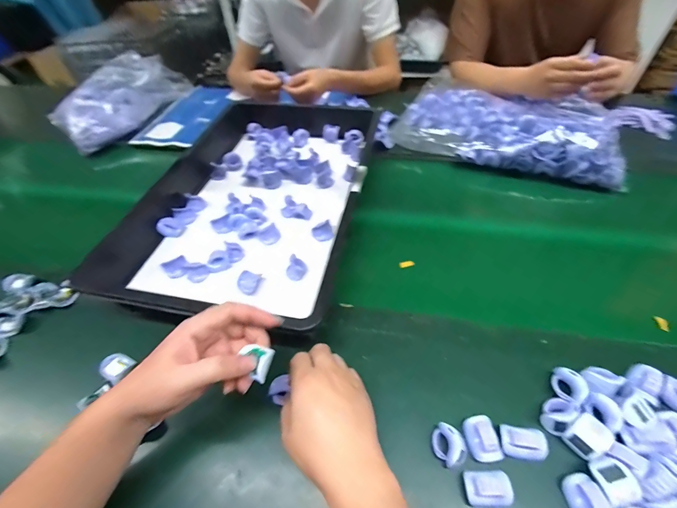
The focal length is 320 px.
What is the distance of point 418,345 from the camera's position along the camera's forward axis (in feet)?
1.411

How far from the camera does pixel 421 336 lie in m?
0.434

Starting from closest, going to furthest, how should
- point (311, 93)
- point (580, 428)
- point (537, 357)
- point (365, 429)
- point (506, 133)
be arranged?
point (365, 429) → point (580, 428) → point (537, 357) → point (506, 133) → point (311, 93)

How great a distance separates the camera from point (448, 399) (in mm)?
405

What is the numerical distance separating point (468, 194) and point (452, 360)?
441 millimetres

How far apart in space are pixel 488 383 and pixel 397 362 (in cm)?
11.3

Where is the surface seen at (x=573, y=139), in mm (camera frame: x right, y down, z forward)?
(457, -222, 625)

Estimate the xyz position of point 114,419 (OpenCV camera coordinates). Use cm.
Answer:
(-19.8, 14.6, 28.4)

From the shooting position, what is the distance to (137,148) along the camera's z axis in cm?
82.6

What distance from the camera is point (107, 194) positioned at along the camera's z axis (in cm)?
91.9

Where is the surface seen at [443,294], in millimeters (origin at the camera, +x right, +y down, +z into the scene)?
(243, 93, 744)

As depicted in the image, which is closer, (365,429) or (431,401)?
(365,429)

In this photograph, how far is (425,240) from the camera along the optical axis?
0.741 metres

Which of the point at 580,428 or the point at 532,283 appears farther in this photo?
the point at 532,283

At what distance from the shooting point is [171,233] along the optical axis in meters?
0.573

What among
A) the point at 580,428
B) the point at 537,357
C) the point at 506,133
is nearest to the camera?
the point at 580,428

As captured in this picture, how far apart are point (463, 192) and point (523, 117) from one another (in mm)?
190

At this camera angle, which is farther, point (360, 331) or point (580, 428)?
point (360, 331)

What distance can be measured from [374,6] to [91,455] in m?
1.119

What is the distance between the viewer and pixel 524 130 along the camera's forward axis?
67.8cm

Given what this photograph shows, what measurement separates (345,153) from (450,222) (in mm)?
286

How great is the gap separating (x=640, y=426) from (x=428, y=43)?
8.462 ft

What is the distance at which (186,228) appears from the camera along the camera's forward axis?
0.597 meters
